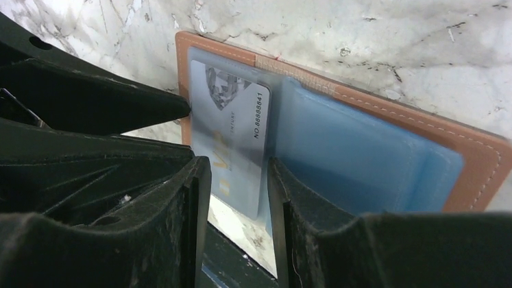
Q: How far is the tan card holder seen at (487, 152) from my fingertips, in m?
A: I estimate 0.099 m.
